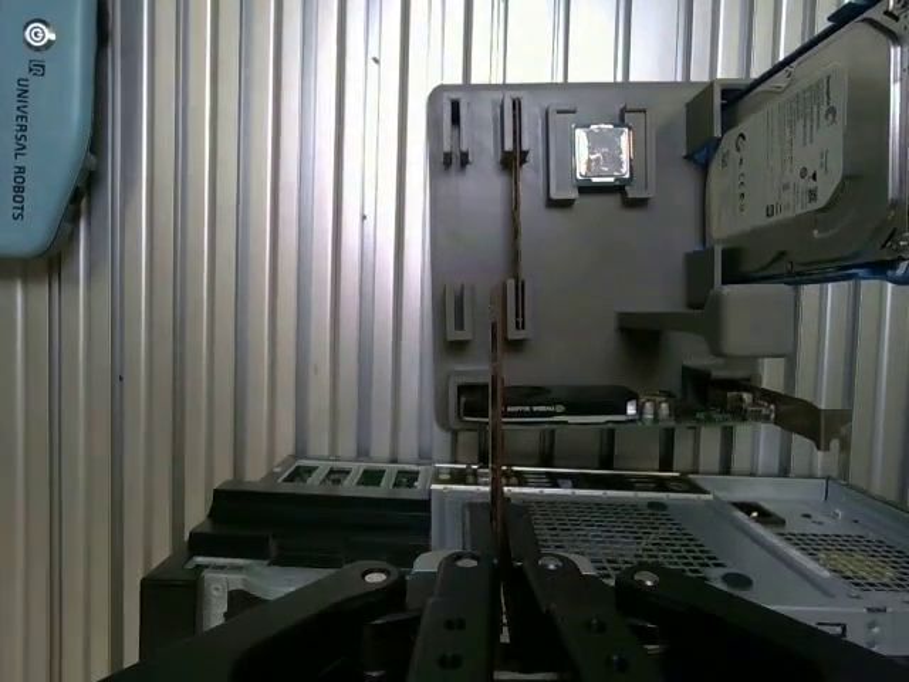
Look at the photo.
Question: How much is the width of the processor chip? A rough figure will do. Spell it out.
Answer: Thirty-four millimetres.

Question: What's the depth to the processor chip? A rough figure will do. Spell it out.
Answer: Three hundred thirty-four millimetres.

